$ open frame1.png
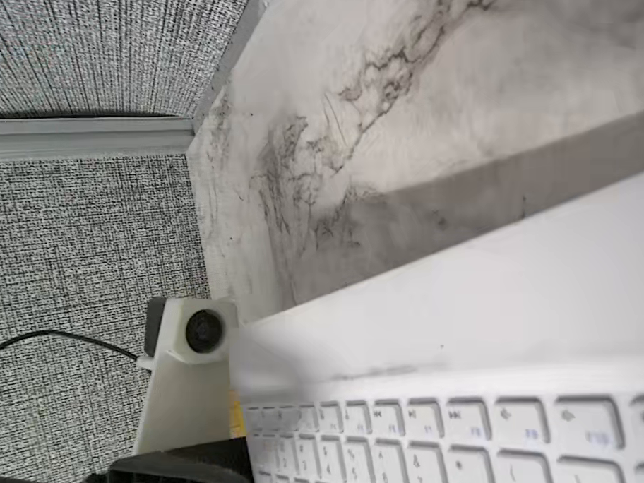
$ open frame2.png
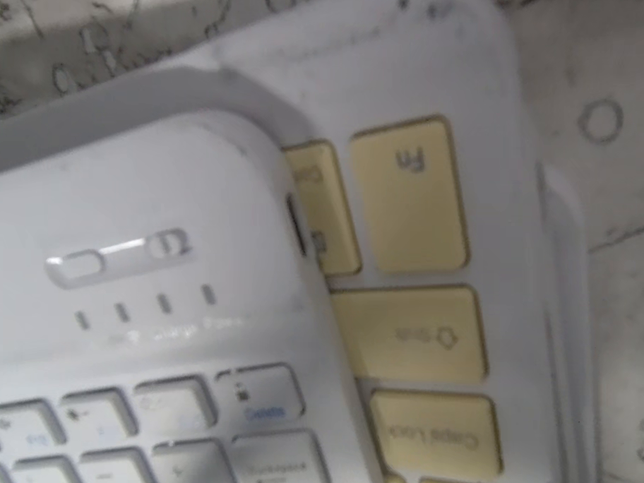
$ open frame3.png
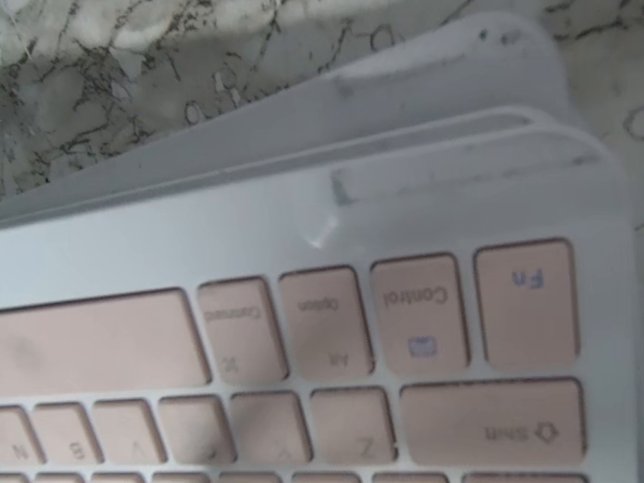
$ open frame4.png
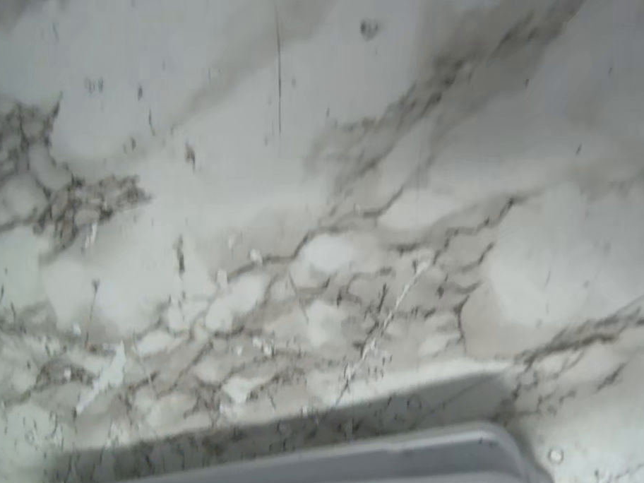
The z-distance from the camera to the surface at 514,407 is 6.2 inches.
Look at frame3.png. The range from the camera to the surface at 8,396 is 4.4 inches.
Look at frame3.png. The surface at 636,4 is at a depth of 3.1 inches.
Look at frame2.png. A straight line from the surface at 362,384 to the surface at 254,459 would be 1.0 inches long.
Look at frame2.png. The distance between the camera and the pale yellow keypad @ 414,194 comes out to 2.6 inches.
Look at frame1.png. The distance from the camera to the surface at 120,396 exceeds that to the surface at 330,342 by 19.5 inches.
